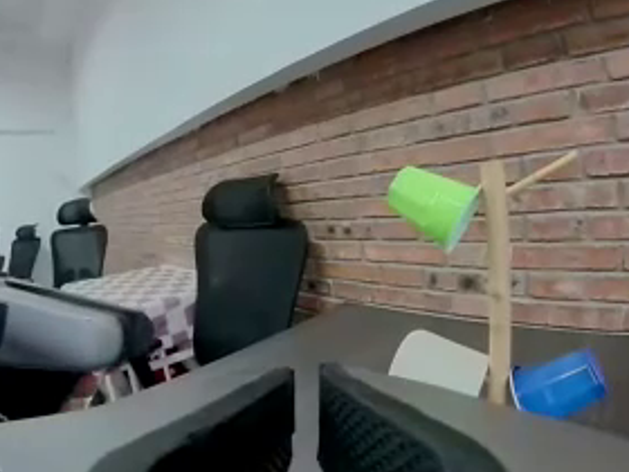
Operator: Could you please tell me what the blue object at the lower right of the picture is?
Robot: It is a blue cup lying on its side.
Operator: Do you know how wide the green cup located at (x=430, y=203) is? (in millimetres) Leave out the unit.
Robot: 58
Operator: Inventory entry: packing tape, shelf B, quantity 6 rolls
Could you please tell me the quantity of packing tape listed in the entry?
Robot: 6 rolls
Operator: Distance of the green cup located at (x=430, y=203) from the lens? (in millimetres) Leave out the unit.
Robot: 308
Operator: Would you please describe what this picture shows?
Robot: A gripper reaches over a dark table where a green cup hangs on a wooden stand, with a blue cup and a white object nearby and black office chairs beside a brick wall.
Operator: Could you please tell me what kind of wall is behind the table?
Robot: A brick wall
